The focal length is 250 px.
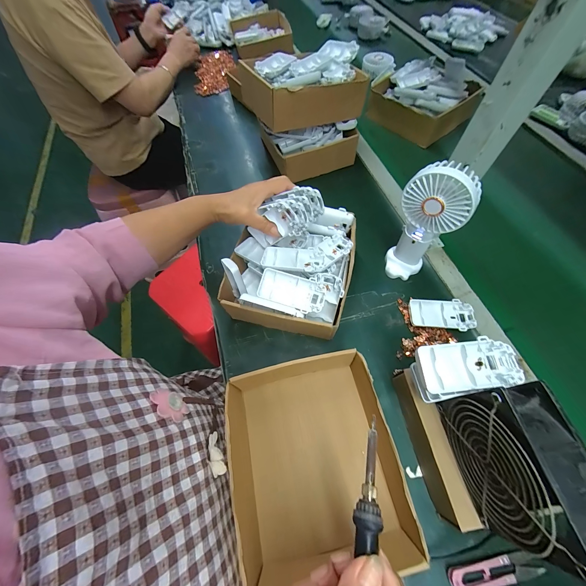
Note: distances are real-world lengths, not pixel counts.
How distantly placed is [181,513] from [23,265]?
26.3cm

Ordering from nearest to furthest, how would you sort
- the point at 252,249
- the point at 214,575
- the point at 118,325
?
the point at 214,575
the point at 118,325
the point at 252,249

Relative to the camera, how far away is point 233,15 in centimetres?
97.6

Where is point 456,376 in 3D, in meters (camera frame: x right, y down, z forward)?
(0.163, 0.084, 0.250)

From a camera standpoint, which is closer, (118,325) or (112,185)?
(118,325)

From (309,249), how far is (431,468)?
0.327 m

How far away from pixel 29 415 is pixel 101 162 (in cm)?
99.4

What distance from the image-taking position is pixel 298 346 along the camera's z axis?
0.395m

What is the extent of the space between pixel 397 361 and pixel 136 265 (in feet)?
1.363

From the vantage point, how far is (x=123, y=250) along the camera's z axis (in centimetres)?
35.1

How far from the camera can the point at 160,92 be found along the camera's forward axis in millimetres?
806

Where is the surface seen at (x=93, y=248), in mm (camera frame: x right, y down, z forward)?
(-262, -59, 329)

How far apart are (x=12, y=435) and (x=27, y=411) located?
1.6 cm

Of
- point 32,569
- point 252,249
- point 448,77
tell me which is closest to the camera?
point 32,569

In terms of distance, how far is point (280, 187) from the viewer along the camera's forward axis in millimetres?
385

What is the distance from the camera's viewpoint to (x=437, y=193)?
1.029 ft

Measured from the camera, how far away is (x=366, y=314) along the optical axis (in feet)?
1.381

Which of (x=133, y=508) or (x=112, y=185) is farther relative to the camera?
(x=112, y=185)

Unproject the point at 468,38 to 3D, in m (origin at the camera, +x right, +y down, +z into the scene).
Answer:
(0.580, -0.838, 0.826)

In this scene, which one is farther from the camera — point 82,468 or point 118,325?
point 118,325

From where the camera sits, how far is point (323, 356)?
0.322 m

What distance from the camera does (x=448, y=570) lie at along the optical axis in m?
0.275

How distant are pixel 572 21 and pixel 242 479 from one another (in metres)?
0.573
